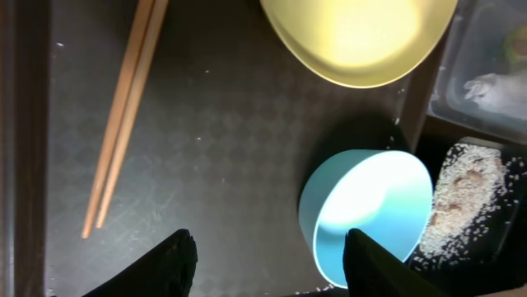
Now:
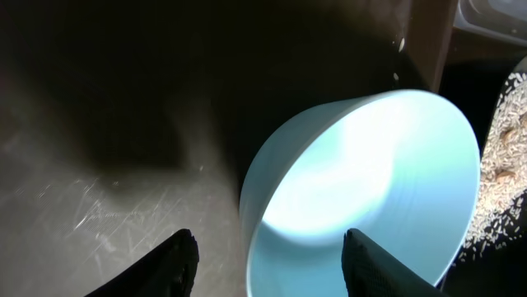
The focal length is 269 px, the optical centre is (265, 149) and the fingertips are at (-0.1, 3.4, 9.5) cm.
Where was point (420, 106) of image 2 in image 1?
[401, 161]
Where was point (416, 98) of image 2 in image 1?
[400, 155]
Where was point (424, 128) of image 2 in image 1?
[404, 172]
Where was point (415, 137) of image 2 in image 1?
[399, 177]
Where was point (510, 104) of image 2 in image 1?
[461, 162]
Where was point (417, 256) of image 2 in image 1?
[393, 245]
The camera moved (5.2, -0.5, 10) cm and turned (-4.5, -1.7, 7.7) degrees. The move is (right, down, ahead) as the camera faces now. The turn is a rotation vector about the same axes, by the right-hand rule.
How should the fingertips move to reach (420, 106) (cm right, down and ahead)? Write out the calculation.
In image 1: (401, 161)
Lens distortion: small, but the parallax is too slight for a reliable depth
Estimated depth ~ 11.6 cm
Right of the camera = (x - centre x) * depth / focal length = (420 - 265) * 11.6 / 269 = 6.7 cm
Down from the camera = (y - centre y) * depth / focal length = (106 - 149) * 11.6 / 269 = -1.9 cm
From the fingertips = (right, down, depth) - fingertips = (6.7, -1.9, 11.6) - (-0.1, 3.4, 9.5) = (6.8, -5.3, 2.1) cm
Would the fingertips close on that exact spot? no
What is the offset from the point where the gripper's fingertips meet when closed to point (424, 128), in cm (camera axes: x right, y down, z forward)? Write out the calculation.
In image 1: (404, 172)
Lens distortion: small, but the parallax is too slight for a reliable depth
Estimated depth ~ 12.8 cm
Right of the camera = (x - centre x) * depth / focal length = (424 - 265) * 12.8 / 269 = 7.6 cm
Down from the camera = (y - centre y) * depth / focal length = (128 - 149) * 12.8 / 269 = -1.0 cm
From the fingertips = (right, down, depth) - fingertips = (7.6, -1.0, 12.8) - (-0.1, 3.4, 9.5) = (7.7, -4.4, 3.3) cm
Would the fingertips close on that exact spot? no
